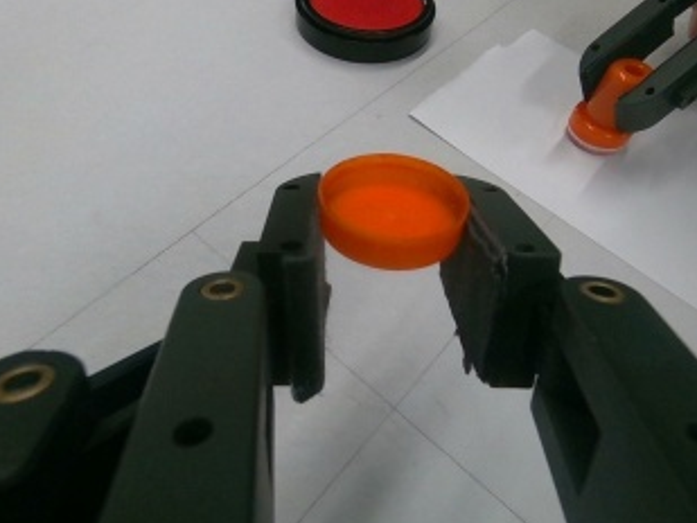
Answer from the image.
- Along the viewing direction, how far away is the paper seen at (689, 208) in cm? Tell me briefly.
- Roughly 19.5 centimeters.
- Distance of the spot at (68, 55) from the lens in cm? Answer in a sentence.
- The spot at (68, 55) sits about 22.2 centimeters away.
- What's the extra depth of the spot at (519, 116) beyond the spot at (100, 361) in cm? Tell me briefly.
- Around 7.4 centimeters, I think.
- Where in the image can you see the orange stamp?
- (605, 102)
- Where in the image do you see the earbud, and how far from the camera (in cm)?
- This image doesn't seem to have an earbud in it.
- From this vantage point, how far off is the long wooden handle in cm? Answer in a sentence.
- There isn't a long wooden handle in this view.
